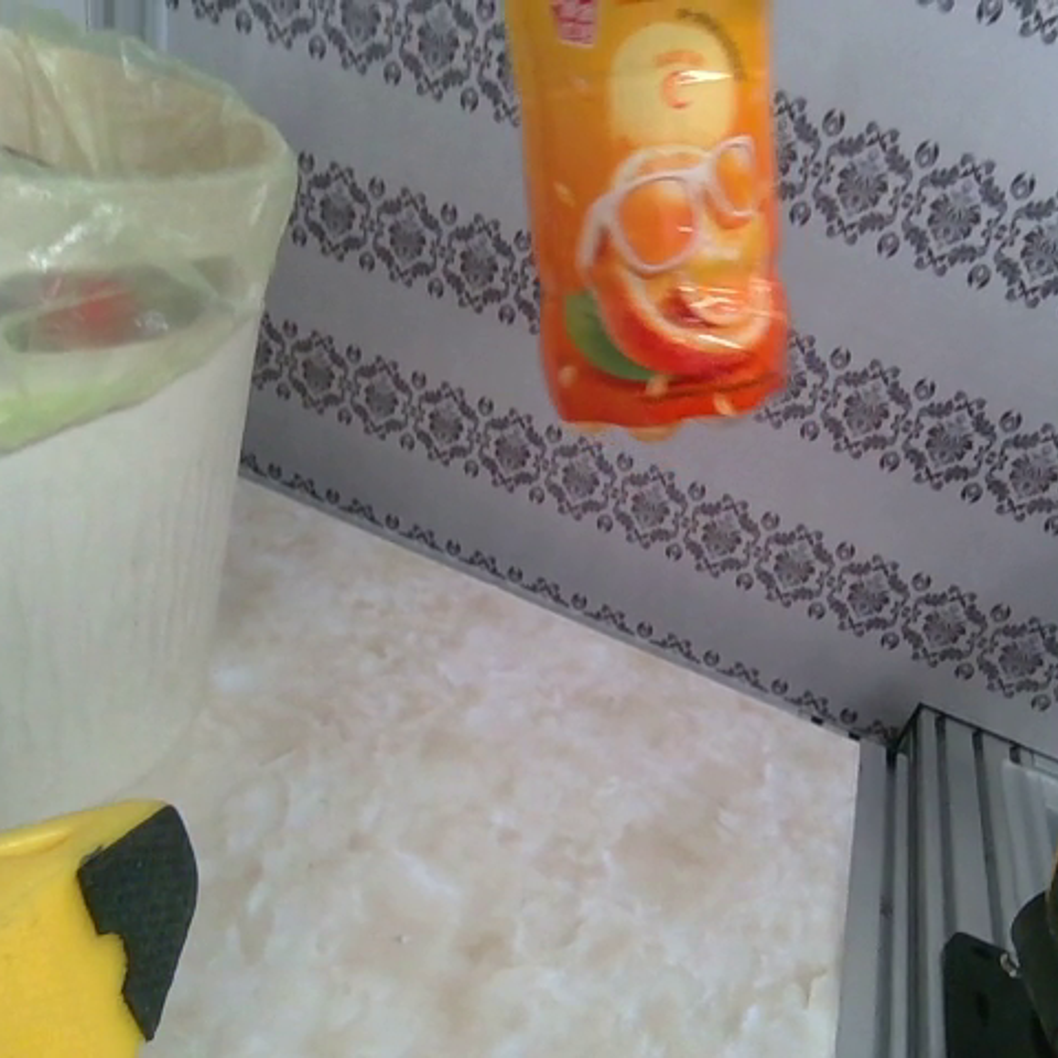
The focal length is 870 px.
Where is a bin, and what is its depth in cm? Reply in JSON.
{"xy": [106, 192], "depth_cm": 25.0}
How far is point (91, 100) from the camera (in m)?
0.423
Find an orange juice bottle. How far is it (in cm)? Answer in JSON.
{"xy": [644, 93], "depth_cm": 18.6}
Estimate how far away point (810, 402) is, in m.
0.604
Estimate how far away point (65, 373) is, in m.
0.272
